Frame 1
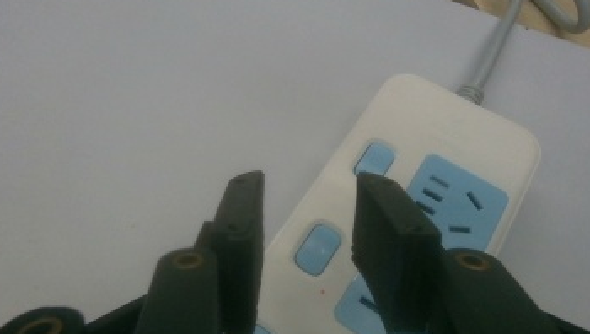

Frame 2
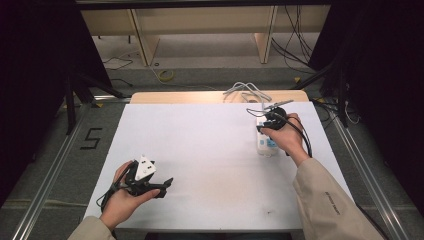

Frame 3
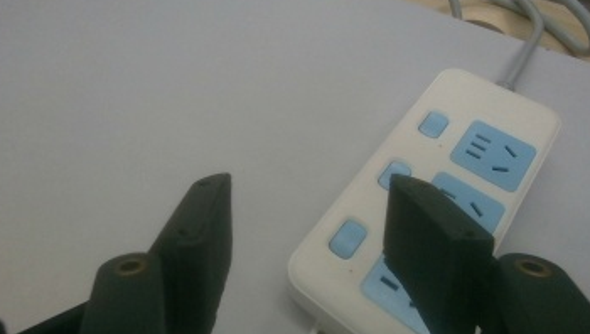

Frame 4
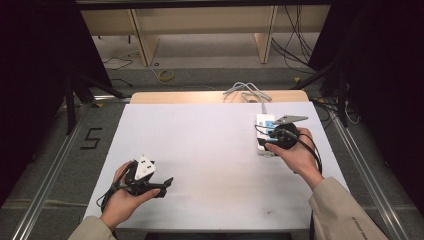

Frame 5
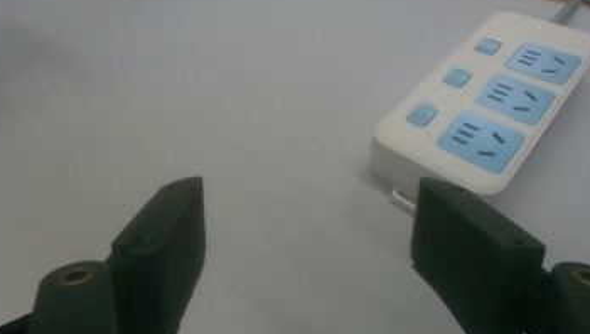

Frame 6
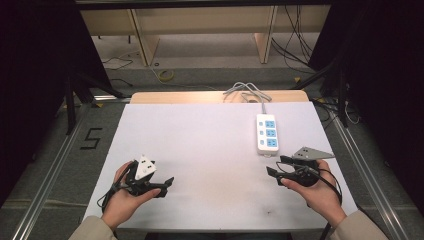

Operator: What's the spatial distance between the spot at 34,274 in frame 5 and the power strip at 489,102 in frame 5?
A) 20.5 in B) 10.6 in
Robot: B)
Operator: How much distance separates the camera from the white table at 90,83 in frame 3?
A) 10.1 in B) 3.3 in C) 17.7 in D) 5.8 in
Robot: A)
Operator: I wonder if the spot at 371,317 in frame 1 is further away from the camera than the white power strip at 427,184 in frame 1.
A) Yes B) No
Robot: B)
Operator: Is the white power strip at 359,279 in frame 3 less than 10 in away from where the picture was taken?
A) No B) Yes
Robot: B)
